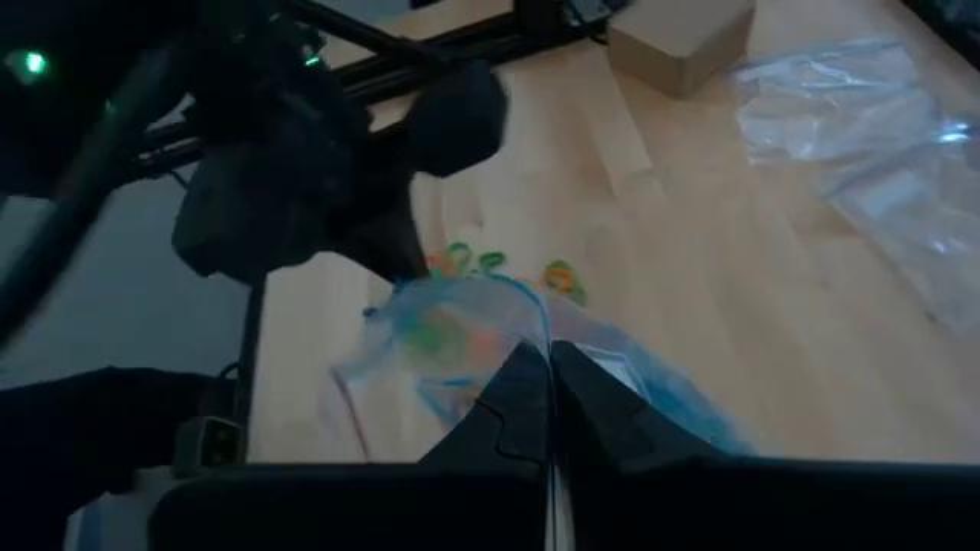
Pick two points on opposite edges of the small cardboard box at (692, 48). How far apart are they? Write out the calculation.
True size ≈ 14.0 cm
Edges: (608, 48), (744, 48)
Size in pixels = 744 - 608 = 136 px
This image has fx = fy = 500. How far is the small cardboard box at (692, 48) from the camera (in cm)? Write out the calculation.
Depth = focal length · true size / size in pixels = 500 · 14.0 / 136 = 51.5 cm
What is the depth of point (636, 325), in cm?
40.5
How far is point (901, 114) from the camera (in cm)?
44.0
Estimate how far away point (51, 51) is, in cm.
14.3
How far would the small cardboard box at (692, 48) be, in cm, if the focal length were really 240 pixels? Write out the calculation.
Depth = focal length · true size / size in pixels = 240 · 14.0 / 136 = 24.7 cm
